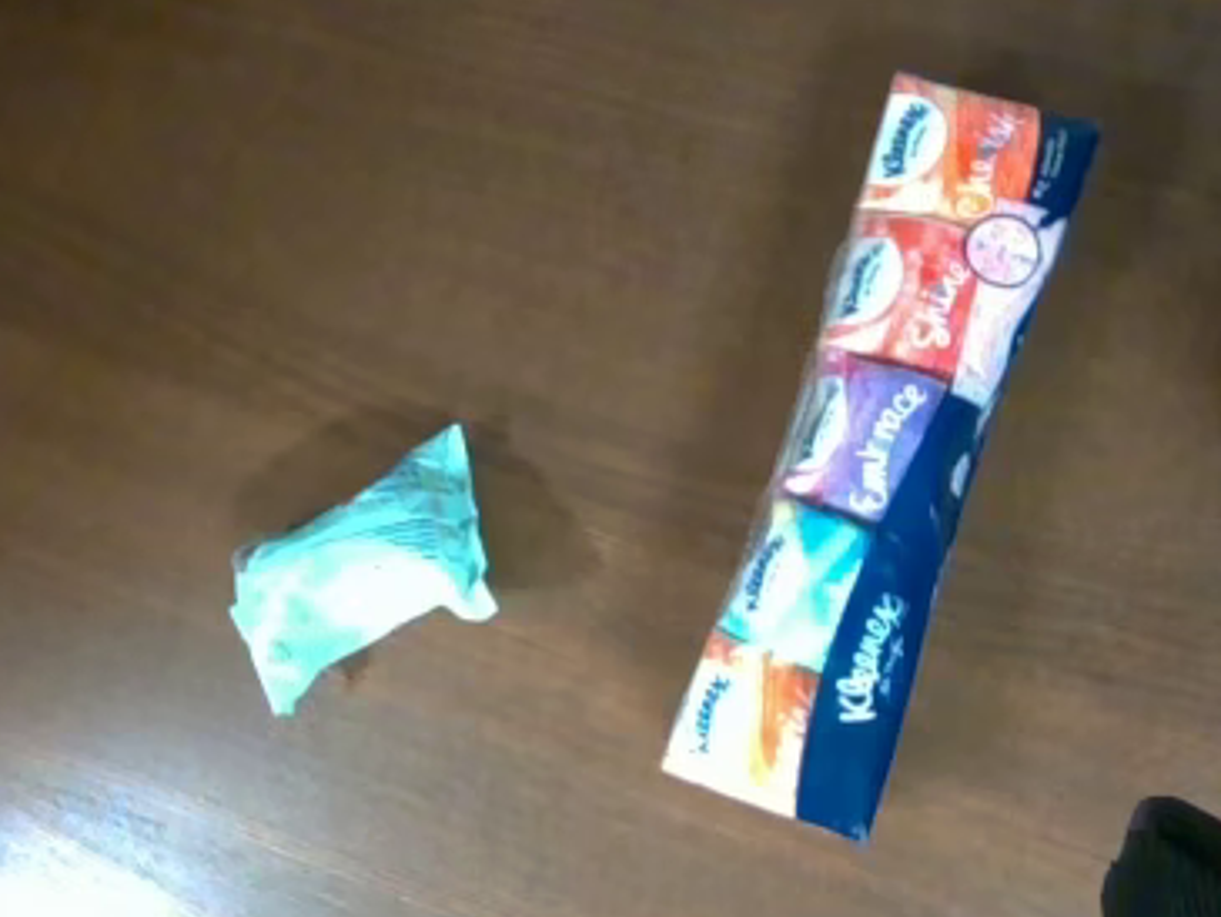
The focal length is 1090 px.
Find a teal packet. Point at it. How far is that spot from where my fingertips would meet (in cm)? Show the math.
Where the fingertips would meet: pixel (573, 865), depth ~ 9.5 cm
Teal packet: pixel (376, 563), depth ~ 42.5 cm
Ahead = object depth - fingertip depth = 42.5 - 9.5 = 33.0 cm
Right of the fingertips ~ -8.0 cm
Down from the fingertips ~ -0.1 cm
Total distance = sqrt(ahead**2 + right**2 + down**2) = sqrt(33.0**2 + (-8.0)**2 + (-0.1)**2) = 34.0 cm
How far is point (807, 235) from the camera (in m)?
0.450
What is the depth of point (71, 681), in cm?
49.2
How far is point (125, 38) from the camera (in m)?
0.533
